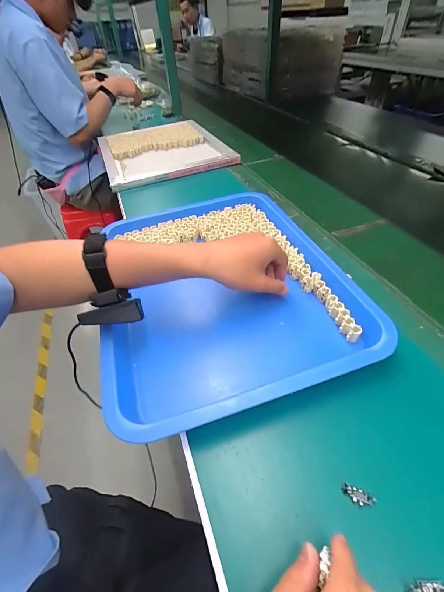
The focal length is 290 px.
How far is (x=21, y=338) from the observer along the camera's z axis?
45.18 inches

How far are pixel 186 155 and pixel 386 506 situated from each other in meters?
1.061

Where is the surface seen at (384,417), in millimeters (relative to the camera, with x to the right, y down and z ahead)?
(184, 137, 323)

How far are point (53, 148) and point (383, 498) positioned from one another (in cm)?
147.2

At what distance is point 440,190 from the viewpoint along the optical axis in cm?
113.9

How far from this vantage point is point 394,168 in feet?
3.922

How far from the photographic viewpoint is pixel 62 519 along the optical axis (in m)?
0.372

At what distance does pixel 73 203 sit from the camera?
4.463 feet

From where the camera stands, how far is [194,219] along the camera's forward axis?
0.578 meters

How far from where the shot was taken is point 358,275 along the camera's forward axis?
0.455 meters

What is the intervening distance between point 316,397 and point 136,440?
0.203m

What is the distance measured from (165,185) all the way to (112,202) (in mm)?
663

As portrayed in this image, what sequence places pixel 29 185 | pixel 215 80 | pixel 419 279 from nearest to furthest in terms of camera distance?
pixel 419 279 < pixel 29 185 < pixel 215 80

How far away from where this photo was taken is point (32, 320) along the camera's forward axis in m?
1.152

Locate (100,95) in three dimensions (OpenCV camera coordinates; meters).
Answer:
(-0.508, -0.838, 1.189)

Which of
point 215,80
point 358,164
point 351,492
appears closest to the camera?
point 351,492

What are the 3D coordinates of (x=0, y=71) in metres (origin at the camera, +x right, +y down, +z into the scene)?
(-0.790, -0.798, 1.015)

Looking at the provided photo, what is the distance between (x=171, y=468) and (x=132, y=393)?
2.069ft

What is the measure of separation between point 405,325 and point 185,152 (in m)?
0.914

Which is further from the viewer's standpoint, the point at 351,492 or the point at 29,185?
the point at 29,185

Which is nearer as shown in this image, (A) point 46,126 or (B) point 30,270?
(B) point 30,270

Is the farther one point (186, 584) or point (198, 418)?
point (186, 584)

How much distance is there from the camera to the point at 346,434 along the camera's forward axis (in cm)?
32.2
